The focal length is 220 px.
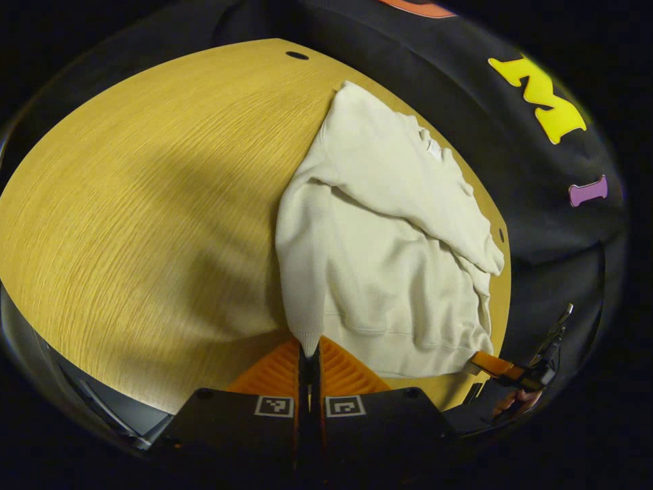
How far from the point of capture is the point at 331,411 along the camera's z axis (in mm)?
58

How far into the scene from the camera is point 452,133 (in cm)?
34.7

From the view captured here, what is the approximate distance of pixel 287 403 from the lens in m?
0.061

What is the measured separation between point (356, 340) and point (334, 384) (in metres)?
0.087

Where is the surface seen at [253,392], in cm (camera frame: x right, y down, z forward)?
(-3.1, 7.3, 7.0)

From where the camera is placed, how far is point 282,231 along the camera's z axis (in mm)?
152

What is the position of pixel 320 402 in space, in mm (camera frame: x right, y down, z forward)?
(-1, 74, 68)

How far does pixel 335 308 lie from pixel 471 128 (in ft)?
1.548

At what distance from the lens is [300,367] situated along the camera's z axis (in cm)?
9.6

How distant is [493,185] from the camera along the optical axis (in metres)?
0.415

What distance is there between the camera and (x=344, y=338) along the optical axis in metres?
0.162

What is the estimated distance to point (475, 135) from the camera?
32.2 centimetres

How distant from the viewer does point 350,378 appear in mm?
87

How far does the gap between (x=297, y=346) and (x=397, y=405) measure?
0.075 meters

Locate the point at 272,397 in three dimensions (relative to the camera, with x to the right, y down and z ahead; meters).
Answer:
(-0.020, 0.069, 0.064)

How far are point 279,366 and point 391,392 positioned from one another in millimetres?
58
